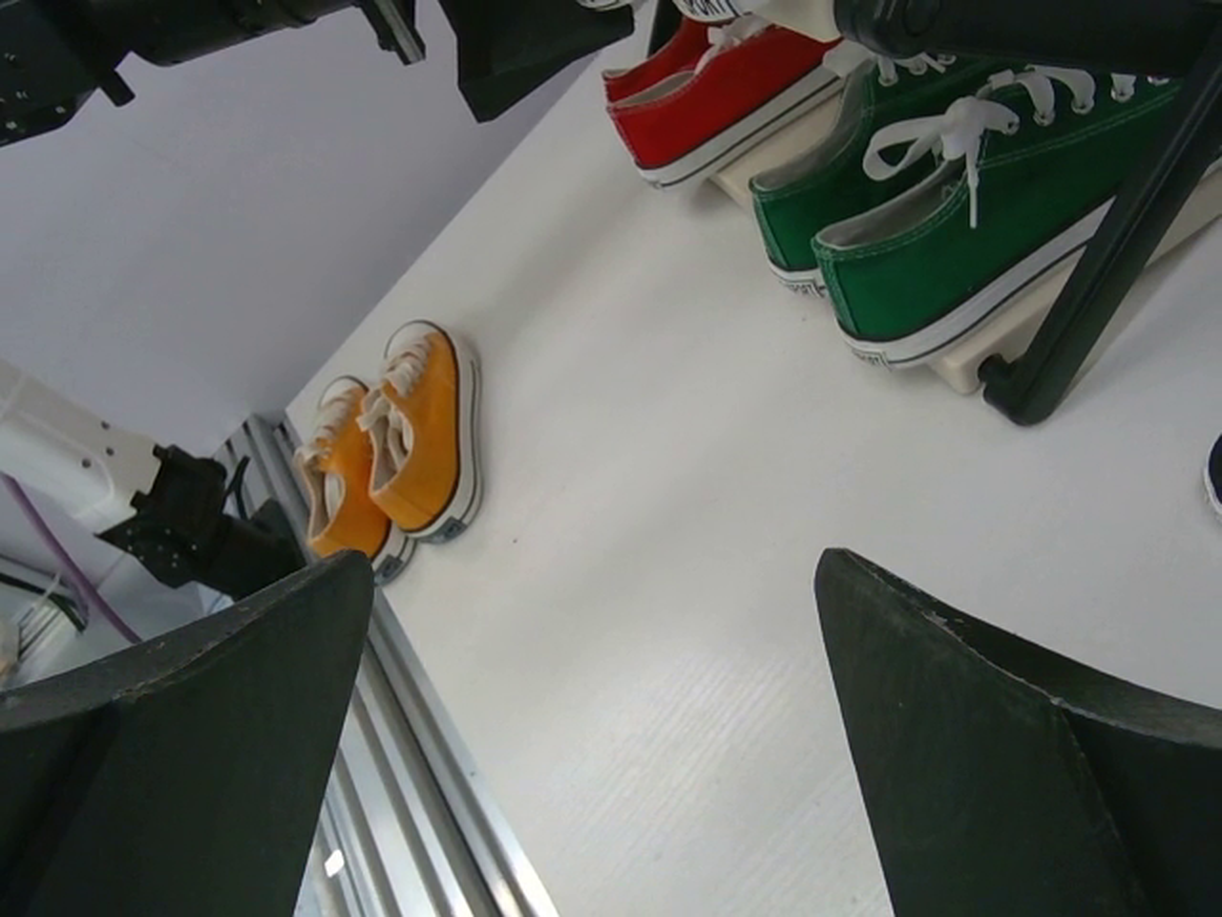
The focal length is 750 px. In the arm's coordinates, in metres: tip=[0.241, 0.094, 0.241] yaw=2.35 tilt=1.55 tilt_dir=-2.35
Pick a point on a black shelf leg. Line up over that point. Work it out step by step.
Black shelf leg: at (1028, 386)
Going straight down, the gripper lands at: (895, 816)
Error right in the picture ~ 0.107 m
Error up in the picture ~ 0.161 m
Picture right, in the arm's axes = (cos(yaw), sin(yaw)) = (cos(2.35), sin(2.35)) = (-0.703, 0.711)
Picture up, in the arm's axes = (-sin(yaw), cos(yaw)) = (-0.711, -0.703)
Move = error right * picture right + error up * picture up = 0.107 * (-0.703, 0.711) + 0.161 * (-0.711, -0.703) = (-0.190, -0.037) m
Goal = tip + move = (0.241, 0.094) + (-0.190, -0.037) = (0.051, 0.057) m
Distance to move = sqrt((-0.190)**2 + (-0.037)**2) = 0.194 m
Lined up before moving (within 0.02 m)? 0.194 >= 0.02, so no
